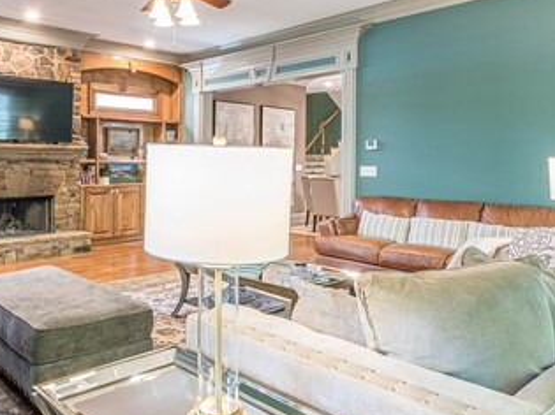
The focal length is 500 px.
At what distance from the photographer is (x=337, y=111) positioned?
1104cm

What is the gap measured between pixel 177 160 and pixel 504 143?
443 centimetres

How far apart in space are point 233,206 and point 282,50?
5.62 meters

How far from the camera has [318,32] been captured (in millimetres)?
5931

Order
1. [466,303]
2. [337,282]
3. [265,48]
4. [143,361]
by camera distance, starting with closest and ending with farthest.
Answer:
1. [466,303]
2. [143,361]
3. [337,282]
4. [265,48]

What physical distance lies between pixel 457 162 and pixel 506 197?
21.2 inches

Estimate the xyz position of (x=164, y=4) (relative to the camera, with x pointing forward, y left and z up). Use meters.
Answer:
(3.61, 0.86, 1.54)

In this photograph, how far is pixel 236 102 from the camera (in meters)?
8.24

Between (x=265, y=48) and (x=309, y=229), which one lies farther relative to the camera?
(x=309, y=229)

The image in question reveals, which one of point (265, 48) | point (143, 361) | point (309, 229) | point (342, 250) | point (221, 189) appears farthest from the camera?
point (309, 229)

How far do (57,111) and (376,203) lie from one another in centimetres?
396

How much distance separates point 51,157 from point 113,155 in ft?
3.83

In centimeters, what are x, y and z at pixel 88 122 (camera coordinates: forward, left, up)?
(677, 270, 122)

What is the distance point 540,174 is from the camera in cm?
474

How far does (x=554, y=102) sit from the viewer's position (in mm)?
4598

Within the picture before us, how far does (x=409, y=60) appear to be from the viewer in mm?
5362

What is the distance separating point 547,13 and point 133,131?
5.28 metres

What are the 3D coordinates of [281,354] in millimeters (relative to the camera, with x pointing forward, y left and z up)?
(1417, 2, -393)

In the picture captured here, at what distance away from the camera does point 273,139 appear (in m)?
8.95

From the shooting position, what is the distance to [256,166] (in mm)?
1086

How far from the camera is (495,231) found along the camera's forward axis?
4.60m

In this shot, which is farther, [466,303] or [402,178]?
[402,178]

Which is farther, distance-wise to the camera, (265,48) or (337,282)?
(265,48)
